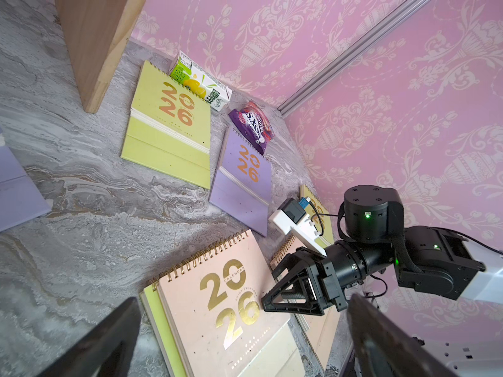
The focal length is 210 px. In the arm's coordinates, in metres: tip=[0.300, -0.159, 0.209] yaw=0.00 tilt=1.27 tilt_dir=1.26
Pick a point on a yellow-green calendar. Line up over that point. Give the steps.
Yellow-green calendar: at (157, 326)
Spot straight below the gripper: (105, 338)
Gap right in the image ~ 0.044 m
Gap up in the image ~ 0.011 m
Image right, in the arm's axes = (cos(yaw), sin(yaw)) = (cos(0.00), sin(0.00)) = (1.000, 0.000)
Image up, in the arm's axes = (-sin(yaw), cos(yaw)) = (0.000, 1.000)
Move = gap right * image right + gap up * image up = 0.044 * (1.000, 0.000) + 0.011 * (0.000, 1.000) = (0.044, 0.011) m
Target = tip + move = (0.300, -0.159) + (0.044, 0.011) = (0.344, -0.148) m
Length of the move = sqrt(0.044**2 + 0.011**2) = 0.045 m
Lined up before the move (within 0.02 m)? 0.045 >= 0.02, so no
